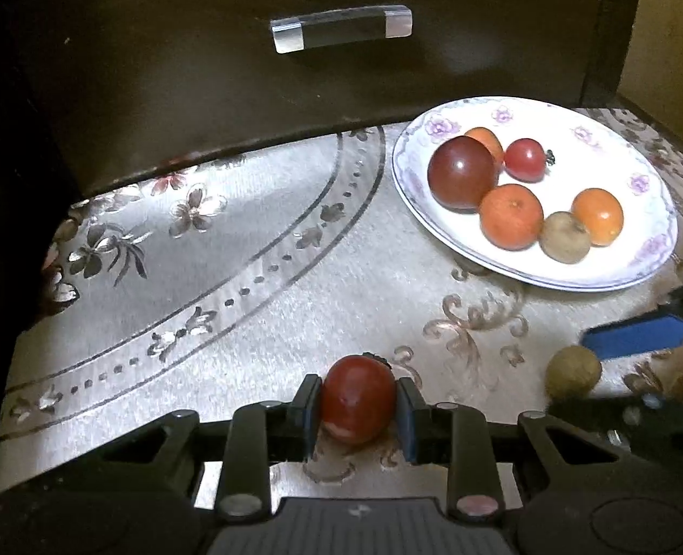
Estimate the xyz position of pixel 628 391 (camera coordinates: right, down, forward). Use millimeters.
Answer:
(138, 54, 151)

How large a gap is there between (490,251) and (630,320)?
0.08m

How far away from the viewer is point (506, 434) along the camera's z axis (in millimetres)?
92

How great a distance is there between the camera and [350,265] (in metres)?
0.22

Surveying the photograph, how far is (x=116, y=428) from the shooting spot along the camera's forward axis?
16.3 centimetres

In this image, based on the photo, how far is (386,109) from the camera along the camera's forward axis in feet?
0.93

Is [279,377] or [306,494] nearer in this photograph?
[306,494]

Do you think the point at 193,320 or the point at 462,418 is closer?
the point at 462,418

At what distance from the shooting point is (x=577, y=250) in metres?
0.18

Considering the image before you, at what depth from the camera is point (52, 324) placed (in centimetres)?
20.6

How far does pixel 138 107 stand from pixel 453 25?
228 millimetres

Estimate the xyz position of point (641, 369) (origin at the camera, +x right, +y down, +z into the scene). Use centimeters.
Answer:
(15.0, 4.5, 15.6)

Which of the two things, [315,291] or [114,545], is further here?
[315,291]

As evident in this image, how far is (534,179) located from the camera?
0.763 feet

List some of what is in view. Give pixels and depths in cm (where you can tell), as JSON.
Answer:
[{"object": "plate", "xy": [593, 156], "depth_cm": 23.7}, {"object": "clear handle", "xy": [342, 28]}, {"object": "red tomato", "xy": [358, 406], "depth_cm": 13.7}]

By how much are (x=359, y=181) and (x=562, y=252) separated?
0.14 metres

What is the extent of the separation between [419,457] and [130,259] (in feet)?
0.71

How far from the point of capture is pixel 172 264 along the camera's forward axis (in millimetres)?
230
